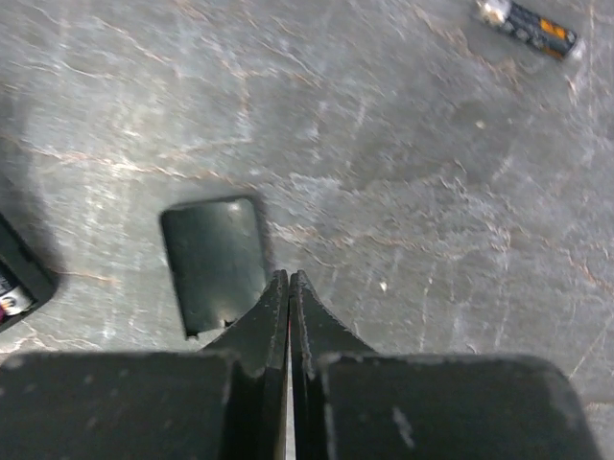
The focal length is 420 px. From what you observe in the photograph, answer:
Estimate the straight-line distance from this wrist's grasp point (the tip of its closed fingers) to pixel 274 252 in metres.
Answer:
0.024

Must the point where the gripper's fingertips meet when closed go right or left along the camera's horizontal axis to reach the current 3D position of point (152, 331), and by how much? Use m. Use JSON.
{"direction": "left", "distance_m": 0.061}

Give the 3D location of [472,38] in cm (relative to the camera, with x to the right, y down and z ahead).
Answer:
(6.2, -7.2, 15.6)

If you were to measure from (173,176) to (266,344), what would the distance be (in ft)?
0.330

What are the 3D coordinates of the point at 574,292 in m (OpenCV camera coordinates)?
(0.119, 0.028, 0.186)

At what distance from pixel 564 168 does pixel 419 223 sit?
6.3 cm

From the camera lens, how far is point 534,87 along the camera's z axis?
0.533 ft

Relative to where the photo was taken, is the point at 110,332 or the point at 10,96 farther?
the point at 110,332

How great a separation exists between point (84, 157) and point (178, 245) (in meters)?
0.049

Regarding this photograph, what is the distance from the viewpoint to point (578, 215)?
177 mm

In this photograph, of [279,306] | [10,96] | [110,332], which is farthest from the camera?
[110,332]

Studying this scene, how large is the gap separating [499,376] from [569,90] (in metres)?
0.170

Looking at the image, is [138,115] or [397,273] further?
[397,273]

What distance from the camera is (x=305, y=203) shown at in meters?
0.167

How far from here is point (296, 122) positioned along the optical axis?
0.159 m

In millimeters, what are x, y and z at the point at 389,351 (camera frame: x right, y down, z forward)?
(37, 54, 187)

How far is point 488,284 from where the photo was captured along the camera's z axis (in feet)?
0.598

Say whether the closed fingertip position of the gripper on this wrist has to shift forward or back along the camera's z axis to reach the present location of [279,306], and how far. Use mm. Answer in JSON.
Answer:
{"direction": "back", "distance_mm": 43}

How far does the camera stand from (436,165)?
167mm

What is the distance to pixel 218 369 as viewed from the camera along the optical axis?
33 millimetres

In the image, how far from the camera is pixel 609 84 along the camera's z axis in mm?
164

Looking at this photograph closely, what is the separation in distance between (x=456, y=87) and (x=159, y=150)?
11.6 centimetres

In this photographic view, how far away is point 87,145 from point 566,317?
21.6cm

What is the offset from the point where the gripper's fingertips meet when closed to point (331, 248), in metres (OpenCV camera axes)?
(0.016, -0.010, 0.023)

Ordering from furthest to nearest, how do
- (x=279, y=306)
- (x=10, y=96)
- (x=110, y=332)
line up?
(x=110, y=332) → (x=10, y=96) → (x=279, y=306)

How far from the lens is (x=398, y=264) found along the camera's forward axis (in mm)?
177

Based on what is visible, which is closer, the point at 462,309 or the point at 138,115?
the point at 138,115
